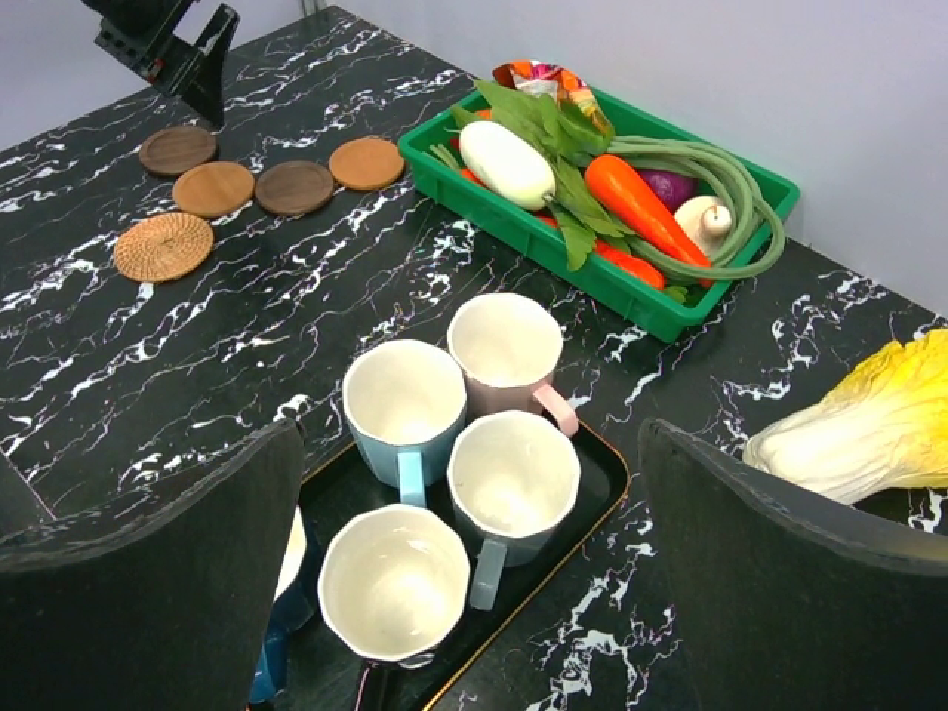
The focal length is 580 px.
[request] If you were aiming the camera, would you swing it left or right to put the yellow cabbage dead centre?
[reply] Right
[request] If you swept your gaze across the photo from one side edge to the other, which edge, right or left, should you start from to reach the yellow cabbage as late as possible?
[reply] Left
